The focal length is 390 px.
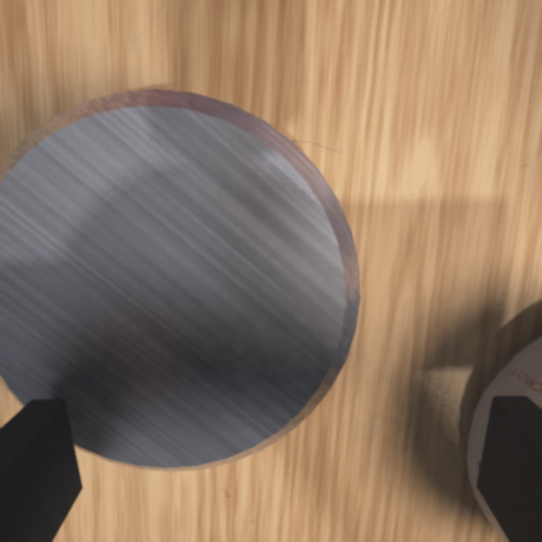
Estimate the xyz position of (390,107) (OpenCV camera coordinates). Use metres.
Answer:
(0.033, -0.045, 0.108)

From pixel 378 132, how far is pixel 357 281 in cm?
4.9

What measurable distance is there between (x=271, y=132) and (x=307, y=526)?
0.414 feet

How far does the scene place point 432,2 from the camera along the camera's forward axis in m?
0.104

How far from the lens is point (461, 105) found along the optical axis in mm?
109

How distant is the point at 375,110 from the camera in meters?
0.108

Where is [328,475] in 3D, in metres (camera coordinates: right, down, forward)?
(0.019, 0.067, 0.129)

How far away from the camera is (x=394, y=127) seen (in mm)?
109

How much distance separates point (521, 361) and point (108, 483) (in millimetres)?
133

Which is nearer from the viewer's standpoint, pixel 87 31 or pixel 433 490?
pixel 87 31

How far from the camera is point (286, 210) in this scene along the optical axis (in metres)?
0.078

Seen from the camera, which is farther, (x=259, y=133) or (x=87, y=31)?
(x=87, y=31)

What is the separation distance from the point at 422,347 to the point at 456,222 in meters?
0.039

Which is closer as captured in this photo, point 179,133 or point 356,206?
point 179,133

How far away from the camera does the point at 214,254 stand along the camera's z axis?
0.262 ft

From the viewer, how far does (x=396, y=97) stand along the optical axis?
10.8 centimetres

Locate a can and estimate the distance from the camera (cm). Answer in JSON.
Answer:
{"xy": [172, 279], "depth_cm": 8.1}

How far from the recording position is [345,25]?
0.343 feet
